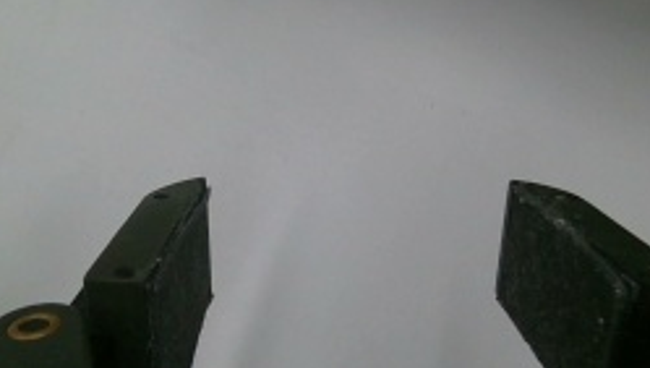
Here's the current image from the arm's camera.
### Assess if point <168, 324> is at a larger distance from the camera than point <473, 58>. True or false?
False.

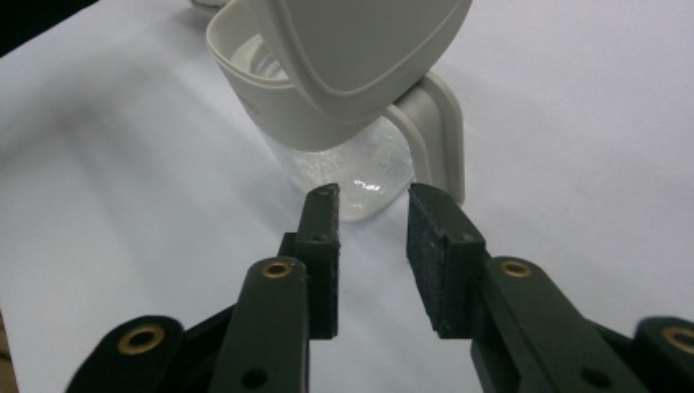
### Assess if point <339, 97> is at a larger distance from the camera than point <81, 320>. True or false?
False.

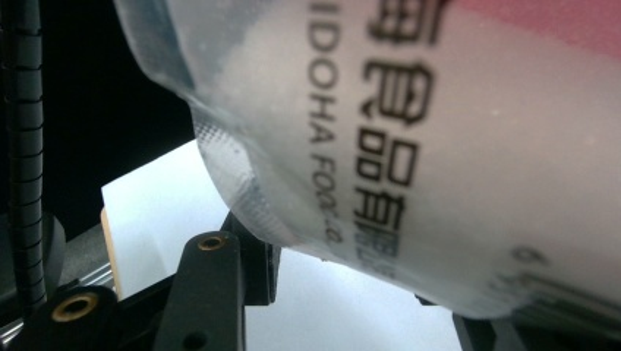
### Assess if point <177, 227> is at a larger distance from the camera than point <262, 269>. True or false?
True.

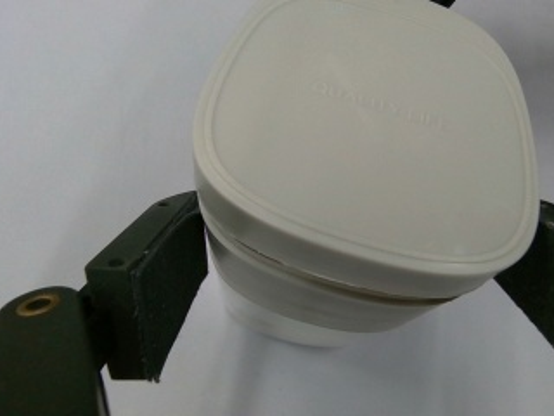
### Assess if point <229, 380> is at a larger distance from the camera than point <163, 129>. True or false?
False.

